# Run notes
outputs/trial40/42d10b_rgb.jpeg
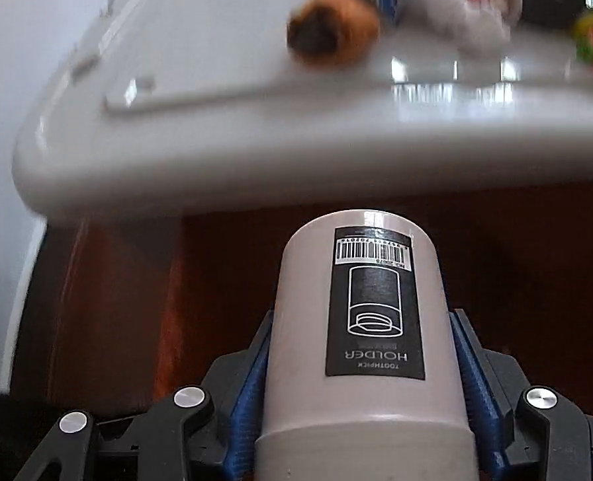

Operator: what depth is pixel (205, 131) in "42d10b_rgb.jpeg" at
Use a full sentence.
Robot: Seen from the camera, pixel (205, 131) in "42d10b_rgb.jpeg" lies at a depth of 22.3 cm.
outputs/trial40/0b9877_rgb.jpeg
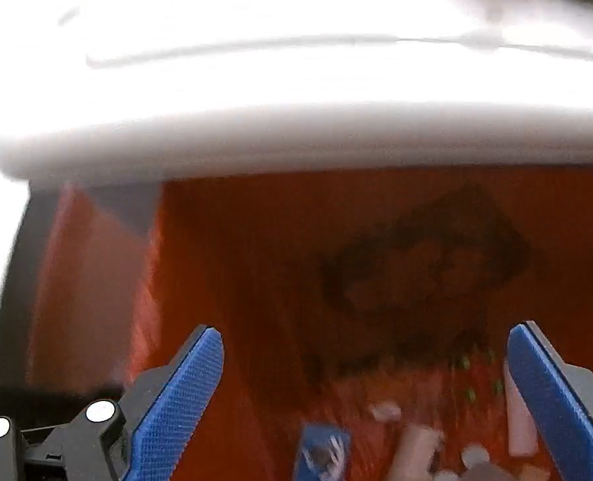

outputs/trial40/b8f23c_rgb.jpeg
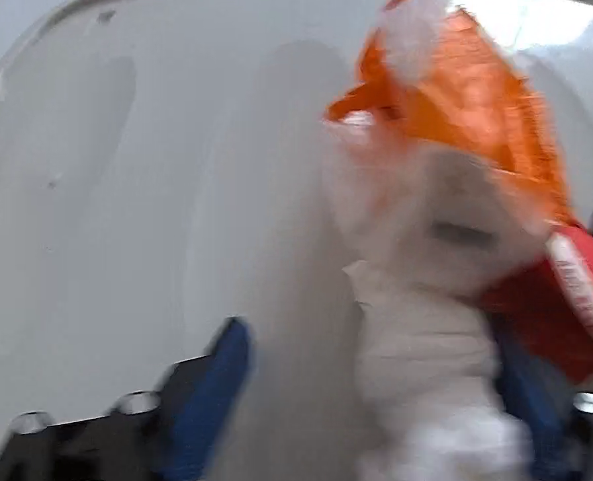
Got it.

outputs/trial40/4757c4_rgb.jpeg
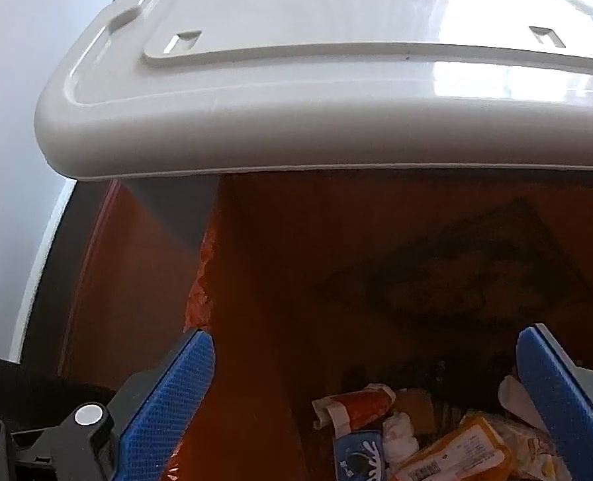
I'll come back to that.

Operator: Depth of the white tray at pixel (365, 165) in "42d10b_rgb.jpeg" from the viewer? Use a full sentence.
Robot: The z-distance from the camera to the white tray at pixel (365, 165) in "42d10b_rgb.jpeg" is 19.8 cm.
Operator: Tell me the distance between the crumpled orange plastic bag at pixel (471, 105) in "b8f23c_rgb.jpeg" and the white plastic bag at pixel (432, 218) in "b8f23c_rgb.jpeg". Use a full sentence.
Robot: The crumpled orange plastic bag at pixel (471, 105) in "b8f23c_rgb.jpeg" and the white plastic bag at pixel (432, 218) in "b8f23c_rgb.jpeg" sit about 2.5 cm from each other.
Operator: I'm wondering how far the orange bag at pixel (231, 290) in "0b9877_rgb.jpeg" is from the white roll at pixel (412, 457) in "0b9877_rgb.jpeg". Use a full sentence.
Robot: The orange bag at pixel (231, 290) in "0b9877_rgb.jpeg" lies at a distance from the white roll at pixel (412, 457) in "0b9877_rgb.jpeg" of about 26.5 cm.
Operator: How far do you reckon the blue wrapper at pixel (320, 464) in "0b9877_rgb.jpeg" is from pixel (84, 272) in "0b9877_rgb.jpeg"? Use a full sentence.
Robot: In the real scene, the blue wrapper at pixel (320, 464) in "0b9877_rgb.jpeg" and pixel (84, 272) in "0b9877_rgb.jpeg" are separated by 43.8 cm, point to point.
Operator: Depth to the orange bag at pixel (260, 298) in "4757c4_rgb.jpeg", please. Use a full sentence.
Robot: Judging by eye, the orange bag at pixel (260, 298) in "4757c4_rgb.jpeg" is 24.5 cm from the camera.
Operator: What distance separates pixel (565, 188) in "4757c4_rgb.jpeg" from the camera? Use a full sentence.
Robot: The estimated depth of pixel (565, 188) in "4757c4_rgb.jpeg" from the camera is 18.5 cm.
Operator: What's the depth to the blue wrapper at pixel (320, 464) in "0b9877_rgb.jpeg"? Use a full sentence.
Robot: The camera sees the blue wrapper at pixel (320, 464) in "0b9877_rgb.jpeg" at a depth of 35.3 cm.
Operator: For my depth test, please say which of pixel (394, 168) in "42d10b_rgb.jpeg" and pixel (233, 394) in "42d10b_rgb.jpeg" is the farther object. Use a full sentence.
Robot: Of pixel (394, 168) in "42d10b_rgb.jpeg" and pixel (233, 394) in "42d10b_rgb.jpeg", the more remote from the camera is pixel (394, 168) in "42d10b_rgb.jpeg".
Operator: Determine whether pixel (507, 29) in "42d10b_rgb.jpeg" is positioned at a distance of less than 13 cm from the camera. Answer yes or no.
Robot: no
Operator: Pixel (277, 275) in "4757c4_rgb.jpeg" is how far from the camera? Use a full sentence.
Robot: The estimated depth of pixel (277, 275) in "4757c4_rgb.jpeg" from the camera is 27.2 cm.
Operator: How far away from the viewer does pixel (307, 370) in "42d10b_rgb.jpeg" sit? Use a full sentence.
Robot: Seen from the camera, pixel (307, 370) in "42d10b_rgb.jpeg" lies at a depth of 8.1 cm.
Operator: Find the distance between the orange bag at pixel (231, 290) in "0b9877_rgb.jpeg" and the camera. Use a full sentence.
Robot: The camera's distance to the orange bag at pixel (231, 290) in "0b9877_rgb.jpeg" comes out to 26.6 cm.
